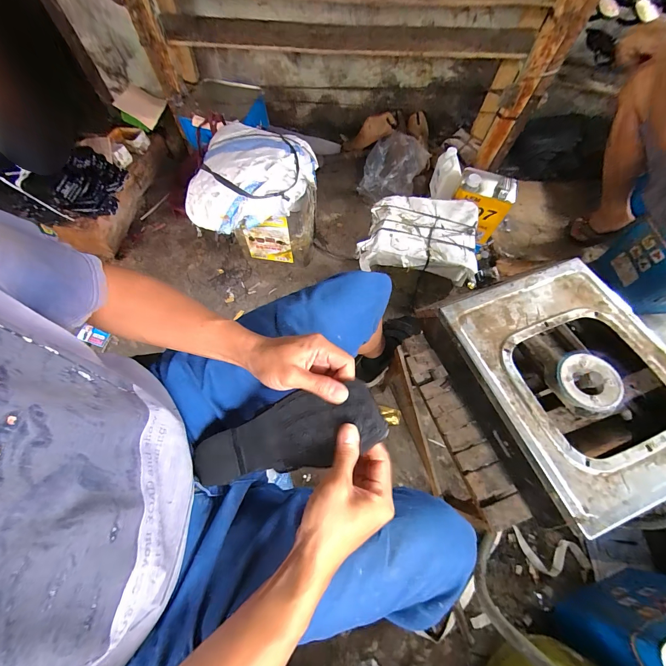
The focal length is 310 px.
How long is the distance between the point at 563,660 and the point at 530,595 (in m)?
0.17

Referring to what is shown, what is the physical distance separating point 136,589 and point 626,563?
1.03m

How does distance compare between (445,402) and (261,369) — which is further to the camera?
(445,402)

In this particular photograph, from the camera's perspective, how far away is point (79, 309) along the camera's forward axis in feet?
1.08

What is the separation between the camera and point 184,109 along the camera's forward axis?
1055 millimetres

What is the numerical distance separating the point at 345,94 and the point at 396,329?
3.201 feet

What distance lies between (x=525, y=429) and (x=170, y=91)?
4.494 feet

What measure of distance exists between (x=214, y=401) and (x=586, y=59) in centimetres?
156.8

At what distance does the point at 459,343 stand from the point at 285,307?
0.27 metres

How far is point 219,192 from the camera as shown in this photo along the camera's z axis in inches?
30.22

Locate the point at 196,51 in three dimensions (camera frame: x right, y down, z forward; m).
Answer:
(-0.469, -0.964, 1.056)

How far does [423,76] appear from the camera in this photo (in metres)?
1.20

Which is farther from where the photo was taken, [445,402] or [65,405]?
[445,402]

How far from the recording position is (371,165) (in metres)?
1.29

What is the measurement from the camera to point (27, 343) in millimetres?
239

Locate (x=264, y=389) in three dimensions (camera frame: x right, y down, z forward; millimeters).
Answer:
(-97, 81, 440)

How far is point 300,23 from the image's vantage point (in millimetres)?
977

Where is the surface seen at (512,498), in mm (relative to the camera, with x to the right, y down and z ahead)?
(272, 251, 467)

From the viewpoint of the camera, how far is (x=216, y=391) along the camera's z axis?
1.386 ft

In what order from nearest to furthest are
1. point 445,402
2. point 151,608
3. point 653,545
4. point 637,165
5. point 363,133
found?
point 151,608, point 445,402, point 653,545, point 637,165, point 363,133

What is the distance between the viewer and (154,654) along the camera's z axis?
305 mm

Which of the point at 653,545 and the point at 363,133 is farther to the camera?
the point at 363,133

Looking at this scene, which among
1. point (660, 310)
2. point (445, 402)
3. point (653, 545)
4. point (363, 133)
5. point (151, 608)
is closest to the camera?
point (151, 608)
